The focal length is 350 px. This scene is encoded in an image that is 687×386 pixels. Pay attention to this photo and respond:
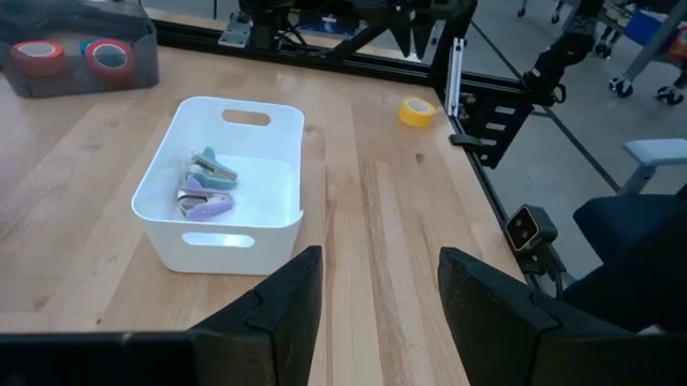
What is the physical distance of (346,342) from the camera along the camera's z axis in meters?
0.309

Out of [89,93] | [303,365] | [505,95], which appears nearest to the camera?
[303,365]

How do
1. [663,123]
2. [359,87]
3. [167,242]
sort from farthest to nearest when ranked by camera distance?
1. [663,123]
2. [359,87]
3. [167,242]

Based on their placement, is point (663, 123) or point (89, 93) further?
point (663, 123)

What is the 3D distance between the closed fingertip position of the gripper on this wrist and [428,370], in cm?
24.4

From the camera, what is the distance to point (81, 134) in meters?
0.441

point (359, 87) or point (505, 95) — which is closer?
point (359, 87)

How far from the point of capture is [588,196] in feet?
7.343

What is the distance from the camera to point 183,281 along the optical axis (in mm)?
322

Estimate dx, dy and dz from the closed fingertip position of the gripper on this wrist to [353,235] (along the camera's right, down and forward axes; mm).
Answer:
(-2, 25, 293)

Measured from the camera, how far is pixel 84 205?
1.194 feet

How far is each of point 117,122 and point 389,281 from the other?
41.7 centimetres

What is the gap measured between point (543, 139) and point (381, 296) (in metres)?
2.844

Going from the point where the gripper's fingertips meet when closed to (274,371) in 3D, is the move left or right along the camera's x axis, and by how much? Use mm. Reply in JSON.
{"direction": "left", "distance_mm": 23}

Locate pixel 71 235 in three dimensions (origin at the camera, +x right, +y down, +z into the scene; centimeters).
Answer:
(-26.8, 3.8, 33.5)

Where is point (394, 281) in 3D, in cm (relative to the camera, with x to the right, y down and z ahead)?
(5.1, 8.9, 36.6)

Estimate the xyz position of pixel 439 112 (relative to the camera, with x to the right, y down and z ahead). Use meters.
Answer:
(0.179, -0.163, 0.668)

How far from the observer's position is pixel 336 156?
0.506 metres

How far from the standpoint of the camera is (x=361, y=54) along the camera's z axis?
0.746 m

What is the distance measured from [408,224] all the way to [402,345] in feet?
0.509

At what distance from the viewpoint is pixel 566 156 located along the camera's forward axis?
2590 millimetres

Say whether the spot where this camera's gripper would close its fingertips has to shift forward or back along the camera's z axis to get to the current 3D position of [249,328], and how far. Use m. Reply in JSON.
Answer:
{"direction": "back", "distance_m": 0.051}

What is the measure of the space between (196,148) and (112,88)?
22.3 centimetres

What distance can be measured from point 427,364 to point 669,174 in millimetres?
2936

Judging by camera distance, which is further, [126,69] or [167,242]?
[126,69]

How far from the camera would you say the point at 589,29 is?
668 mm

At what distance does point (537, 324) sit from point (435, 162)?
1.632ft
